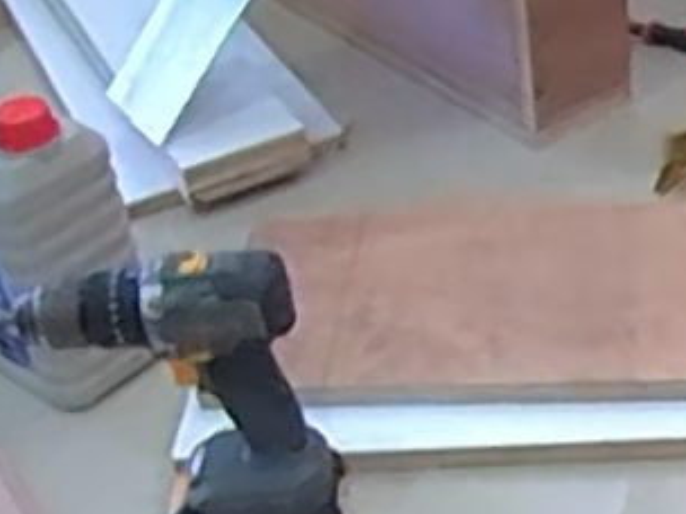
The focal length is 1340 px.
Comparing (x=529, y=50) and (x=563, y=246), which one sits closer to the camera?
(x=563, y=246)

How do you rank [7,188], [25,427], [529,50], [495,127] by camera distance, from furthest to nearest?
1. [495,127]
2. [529,50]
3. [25,427]
4. [7,188]

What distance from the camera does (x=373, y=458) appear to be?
93.0 cm

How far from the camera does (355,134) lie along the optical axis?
1312mm

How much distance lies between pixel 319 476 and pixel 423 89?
604 mm

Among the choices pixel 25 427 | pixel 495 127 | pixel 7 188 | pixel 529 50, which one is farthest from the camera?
pixel 495 127

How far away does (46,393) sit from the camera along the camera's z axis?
1059mm

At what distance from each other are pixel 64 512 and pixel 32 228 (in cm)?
20.2

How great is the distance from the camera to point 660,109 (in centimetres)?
131.7

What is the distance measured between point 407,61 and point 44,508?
637 millimetres

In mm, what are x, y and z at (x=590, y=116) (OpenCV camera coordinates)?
(236, -135, 1283)

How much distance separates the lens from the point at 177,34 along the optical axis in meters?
1.287

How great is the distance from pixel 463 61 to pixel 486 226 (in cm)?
35.1

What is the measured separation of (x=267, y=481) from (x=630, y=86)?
63.5 cm

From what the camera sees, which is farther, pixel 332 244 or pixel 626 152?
pixel 626 152

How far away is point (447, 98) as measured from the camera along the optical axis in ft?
4.471

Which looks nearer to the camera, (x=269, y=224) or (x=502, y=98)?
(x=269, y=224)

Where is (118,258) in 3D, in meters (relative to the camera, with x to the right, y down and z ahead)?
(-0.169, 0.001, 1.033)

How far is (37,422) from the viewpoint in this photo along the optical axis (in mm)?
1050

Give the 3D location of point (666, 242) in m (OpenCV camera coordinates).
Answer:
(0.261, -0.012, 1.072)

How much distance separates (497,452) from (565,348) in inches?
3.74

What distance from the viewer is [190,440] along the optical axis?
96.0 cm

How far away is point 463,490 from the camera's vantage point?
0.920 metres
